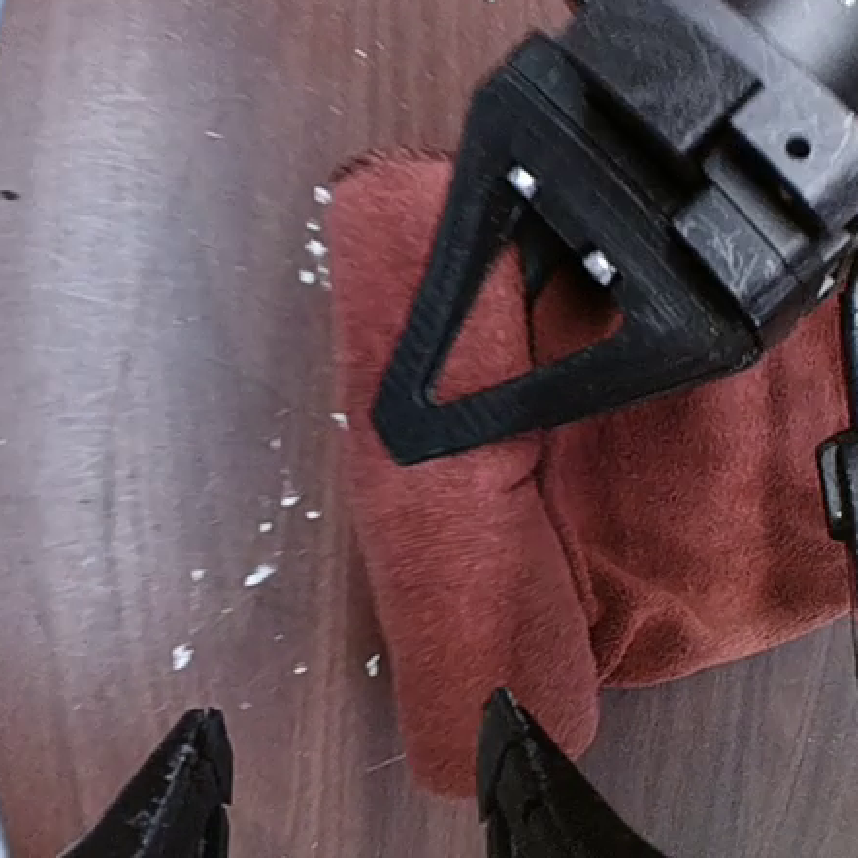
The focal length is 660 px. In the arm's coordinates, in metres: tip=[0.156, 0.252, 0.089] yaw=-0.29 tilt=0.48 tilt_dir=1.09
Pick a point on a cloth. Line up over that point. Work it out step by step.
Cloth: at (643, 546)
Going straight down, the gripper lands at: (325, 608)
Gap right in the image ~ 0.087 m
Gap up in the image ~ 0.015 m
Image right, in the arm's axes = (cos(yaw), sin(yaw)) = (cos(-0.29), sin(-0.29)) = (0.958, -0.286)
Image up, in the arm's axes = (-sin(yaw), cos(yaw)) = (0.286, 0.958)
Move = gap right * image right + gap up * image up = 0.087 * (0.958, -0.286) + 0.015 * (0.286, 0.958) = (0.088, -0.011) m
Goal = tip + move = (0.156, 0.252) + (0.088, -0.011) = (0.244, 0.241) m
Length of the move = sqrt(0.088**2 + (-0.011)**2) = 0.089 m
Lined up before moving (within 0.02 m)? 0.089 >= 0.02, so no
